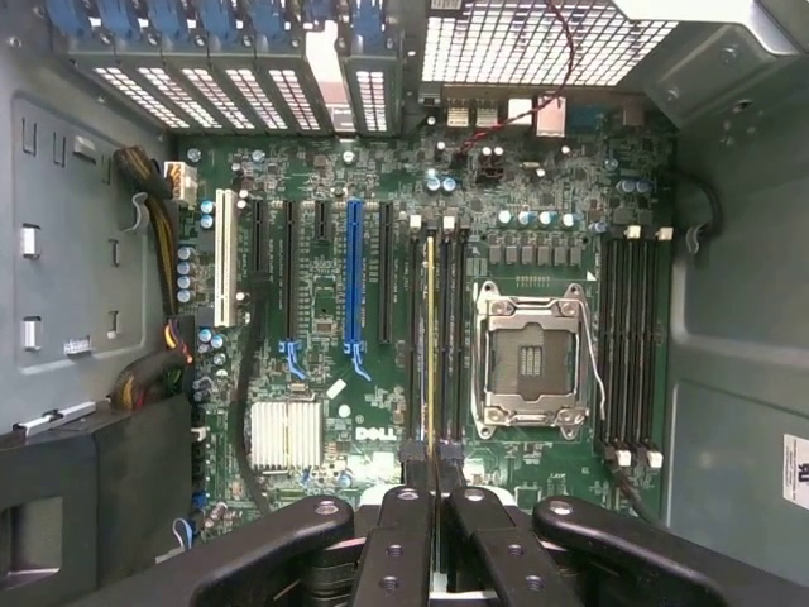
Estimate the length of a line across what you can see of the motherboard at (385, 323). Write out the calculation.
Real span ~ 30.4 cm
Edges: (198, 334), (665, 307)
Span in pixels = sqrt((665 - 198)**2 + (334 - 307)**2) = 468 px
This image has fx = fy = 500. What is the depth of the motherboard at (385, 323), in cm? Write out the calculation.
Distance from the camera = focal length * real span / span in pixels = 500 * 30.4 / 468 = 32.5 cm
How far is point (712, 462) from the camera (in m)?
0.282
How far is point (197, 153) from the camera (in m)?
0.320
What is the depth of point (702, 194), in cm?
29.5
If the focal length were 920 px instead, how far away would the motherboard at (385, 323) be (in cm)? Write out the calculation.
Distance from the camera = focal length * real span / span in pixels = 920 * 30.4 / 468 = 59.8 cm
